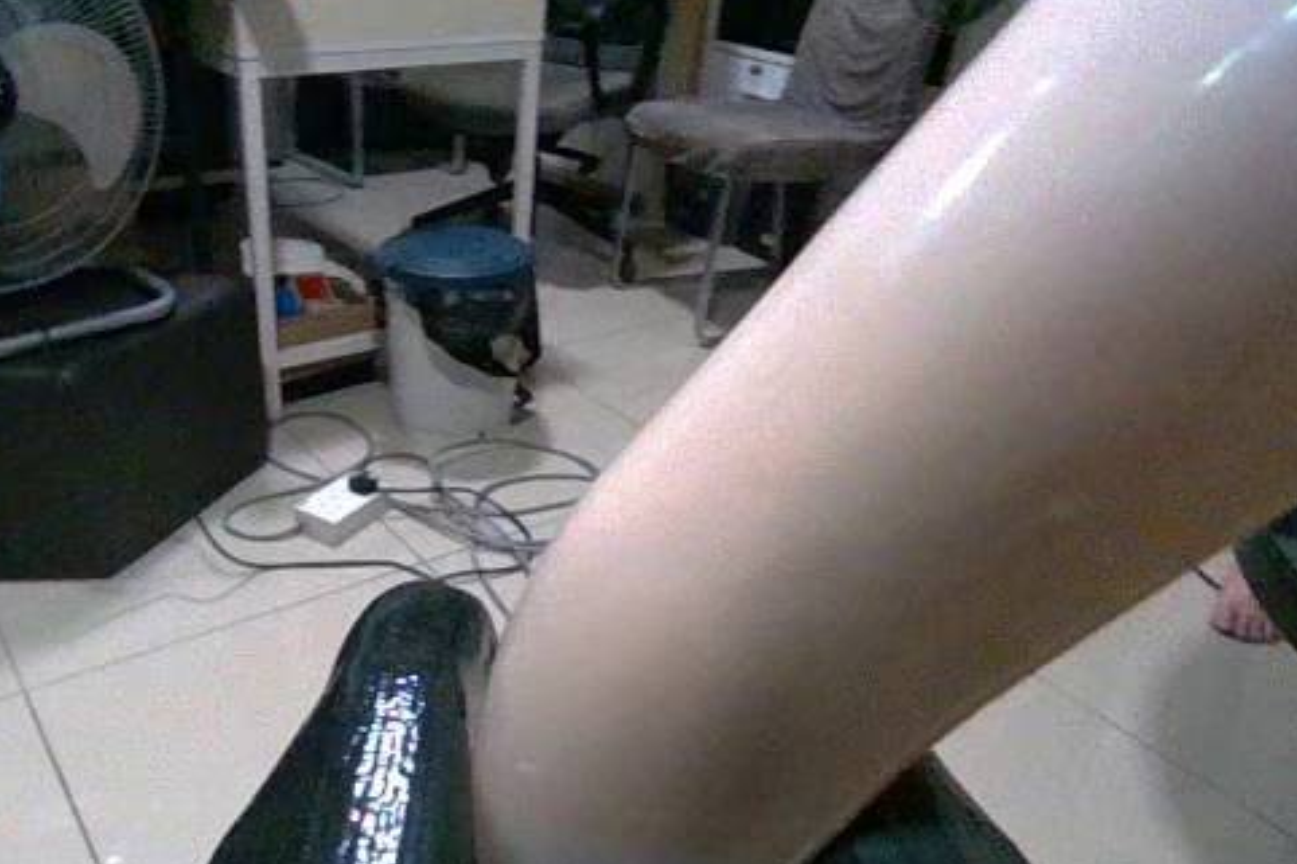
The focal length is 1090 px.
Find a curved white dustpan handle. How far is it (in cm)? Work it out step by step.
Location: (770, 676)
Edge pixels: (714, 355), (1047, 658)
Size in pixels = √((1047 - 714)² + (658 - 355)²) = 450 px
Physical size ≈ 2.5 cm
Depth = focal length × physical size / size in pixels = 1090 × 2.5 / 450 = 6.1 cm
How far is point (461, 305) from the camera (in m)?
1.506
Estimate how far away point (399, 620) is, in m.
0.074
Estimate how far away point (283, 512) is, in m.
1.479
